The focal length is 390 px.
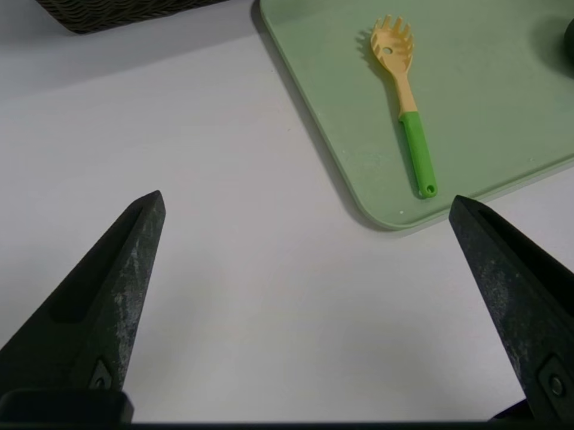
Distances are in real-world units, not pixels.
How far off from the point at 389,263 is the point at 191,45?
0.852ft

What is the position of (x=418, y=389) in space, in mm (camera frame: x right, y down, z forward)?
(92, 123, 271)

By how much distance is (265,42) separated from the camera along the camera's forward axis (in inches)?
14.16

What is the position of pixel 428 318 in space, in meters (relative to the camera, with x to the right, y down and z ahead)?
(0.105, 0.077, 0.288)

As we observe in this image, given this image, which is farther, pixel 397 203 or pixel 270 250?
pixel 397 203

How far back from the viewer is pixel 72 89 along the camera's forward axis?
32.2 cm

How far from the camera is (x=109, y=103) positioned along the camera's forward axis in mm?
321

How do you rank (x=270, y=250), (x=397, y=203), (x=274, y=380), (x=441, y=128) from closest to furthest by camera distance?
(x=274, y=380) < (x=270, y=250) < (x=397, y=203) < (x=441, y=128)

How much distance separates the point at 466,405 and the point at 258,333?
0.154m

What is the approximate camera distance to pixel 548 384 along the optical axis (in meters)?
0.082

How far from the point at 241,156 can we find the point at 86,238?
0.135 m

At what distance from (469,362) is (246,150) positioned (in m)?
0.234

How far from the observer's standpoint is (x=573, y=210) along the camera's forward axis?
0.332 metres

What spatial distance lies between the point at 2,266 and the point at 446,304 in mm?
327

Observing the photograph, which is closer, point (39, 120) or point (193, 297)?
point (193, 297)

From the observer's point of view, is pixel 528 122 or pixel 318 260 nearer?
pixel 318 260

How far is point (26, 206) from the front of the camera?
11.18 inches

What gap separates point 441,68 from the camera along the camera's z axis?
0.368 m

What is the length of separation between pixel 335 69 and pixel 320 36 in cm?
4.0

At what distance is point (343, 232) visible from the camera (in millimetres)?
304

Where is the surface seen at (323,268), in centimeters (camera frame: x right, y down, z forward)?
(2.8, 4.0, 29.3)

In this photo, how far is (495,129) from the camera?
351 mm

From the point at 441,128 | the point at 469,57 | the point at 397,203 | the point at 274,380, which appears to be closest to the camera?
the point at 274,380
